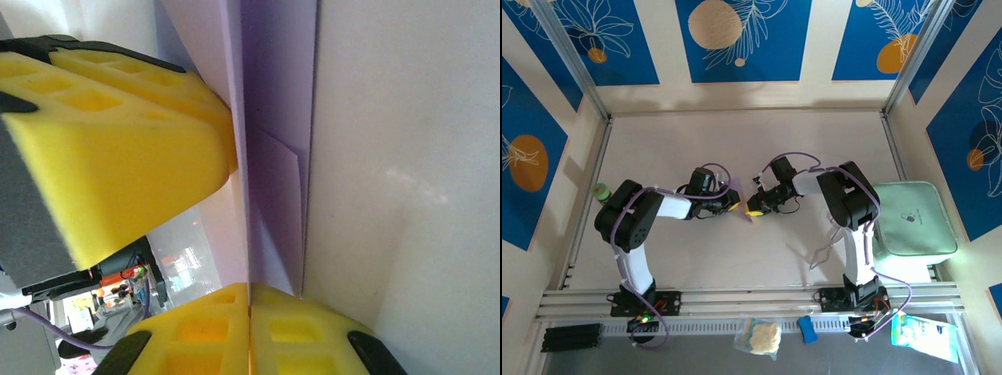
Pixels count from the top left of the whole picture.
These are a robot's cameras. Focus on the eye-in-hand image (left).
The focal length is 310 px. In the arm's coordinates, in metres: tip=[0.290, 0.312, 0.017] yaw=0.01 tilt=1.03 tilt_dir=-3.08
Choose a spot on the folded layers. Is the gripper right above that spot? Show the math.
Folded layers: at (273, 140)
Going straight down, the gripper lands at: (276, 286)
Error right in the picture: about -0.004 m
Error up in the picture: about 0.048 m
Picture right, in the arm's axes = (cos(yaw), sin(yaw)) = (cos(0.01), sin(0.01)) = (1.000, 0.010)
Picture up, in the arm's axes = (-sin(yaw), cos(yaw)) = (-0.010, 1.000)
Move = error right * picture right + error up * picture up = -0.004 * (1.000, 0.010) + 0.048 * (-0.010, 1.000) = (-0.004, 0.048) m
New position = tip + move = (0.290, 0.312) + (-0.004, 0.048) = (0.286, 0.360) m
Distance to move = sqrt((-0.004)^2 + 0.048^2) = 0.048 m
Lined up (within 0.02 m)? 0.048 >= 0.02, so no
